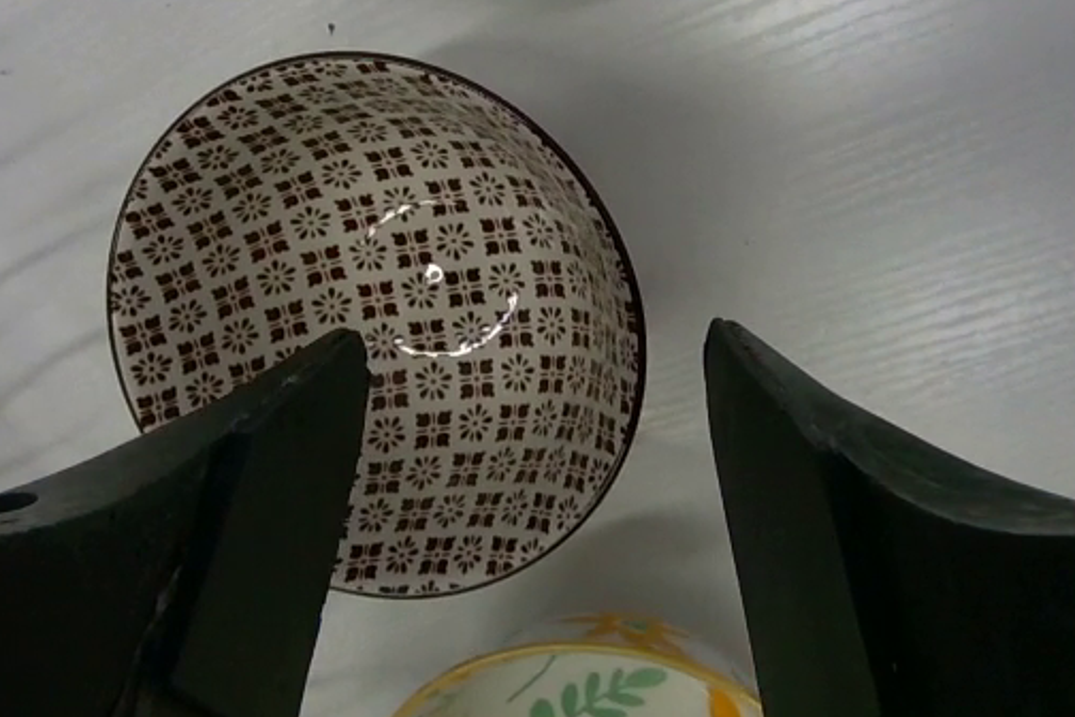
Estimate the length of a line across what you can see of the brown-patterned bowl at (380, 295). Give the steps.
Physical span ≈ 11.5 cm
Edges: (165, 134), (605, 496)
Span in pixels = sqrt((605 - 165)^2 + (496 - 134)^2) = 570 px
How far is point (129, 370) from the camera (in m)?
0.183
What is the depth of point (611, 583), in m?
0.236
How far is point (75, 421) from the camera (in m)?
0.255
